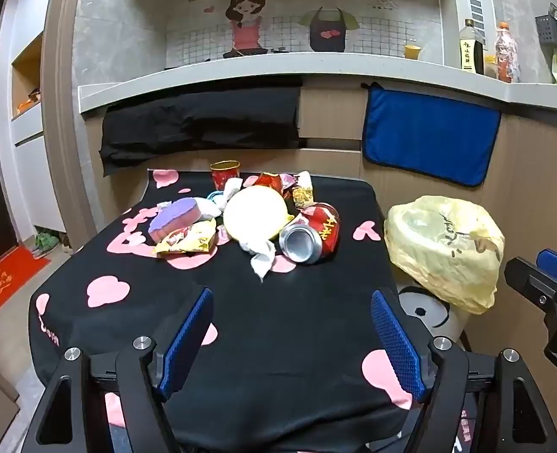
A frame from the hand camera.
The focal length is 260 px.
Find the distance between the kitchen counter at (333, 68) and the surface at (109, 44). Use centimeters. It comes to 93.3cm.
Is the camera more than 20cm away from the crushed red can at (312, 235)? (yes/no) yes
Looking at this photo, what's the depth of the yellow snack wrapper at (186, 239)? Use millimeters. I'd estimate 427mm.
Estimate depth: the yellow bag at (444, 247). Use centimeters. About 36.1cm.
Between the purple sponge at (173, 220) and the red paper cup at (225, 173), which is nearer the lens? Pretty sure it's the purple sponge.
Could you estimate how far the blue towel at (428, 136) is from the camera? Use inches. Roughly 21.2in.
